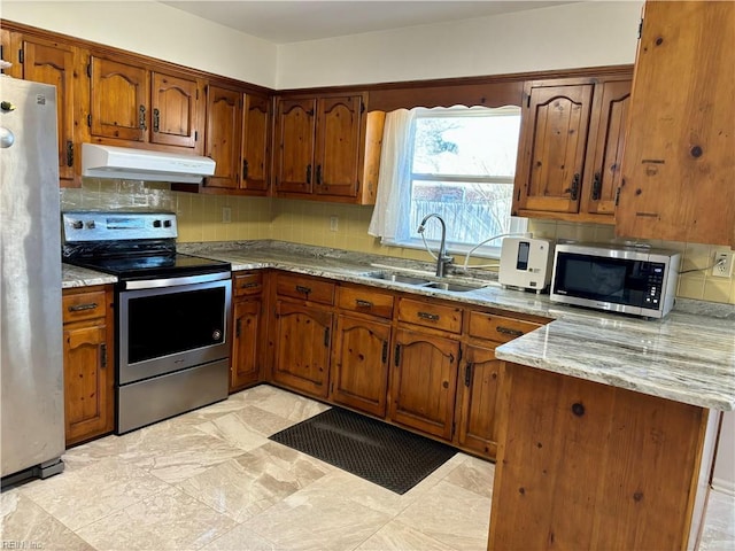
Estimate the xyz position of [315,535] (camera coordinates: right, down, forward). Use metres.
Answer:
(-0.21, 1.05, 2.21)

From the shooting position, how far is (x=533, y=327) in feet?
8.81

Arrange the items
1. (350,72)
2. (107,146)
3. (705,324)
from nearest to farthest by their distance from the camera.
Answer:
(705,324)
(107,146)
(350,72)

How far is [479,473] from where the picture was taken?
2.80m

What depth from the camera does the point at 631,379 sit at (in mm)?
1537

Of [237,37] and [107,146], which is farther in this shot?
[237,37]

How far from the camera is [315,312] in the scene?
3529 millimetres

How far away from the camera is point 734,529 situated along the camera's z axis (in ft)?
8.03

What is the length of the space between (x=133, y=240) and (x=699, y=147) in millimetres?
3094

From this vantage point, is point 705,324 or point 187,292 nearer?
point 705,324

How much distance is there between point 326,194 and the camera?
3836 mm

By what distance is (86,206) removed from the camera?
10.8ft

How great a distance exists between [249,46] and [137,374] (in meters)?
2.36

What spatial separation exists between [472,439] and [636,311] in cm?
107

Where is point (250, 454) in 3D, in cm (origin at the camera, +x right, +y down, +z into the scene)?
(-61, 93, 285)

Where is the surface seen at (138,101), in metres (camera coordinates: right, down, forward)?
(-1.34, -1.02, 3.20)

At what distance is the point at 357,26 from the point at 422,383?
2275 mm

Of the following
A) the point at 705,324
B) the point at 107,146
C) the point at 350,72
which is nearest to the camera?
the point at 705,324

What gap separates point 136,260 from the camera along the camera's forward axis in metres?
3.29

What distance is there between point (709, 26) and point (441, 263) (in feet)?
6.80

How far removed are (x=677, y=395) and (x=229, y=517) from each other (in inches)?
70.1

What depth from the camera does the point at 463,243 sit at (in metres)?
3.62

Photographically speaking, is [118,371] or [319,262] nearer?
[118,371]
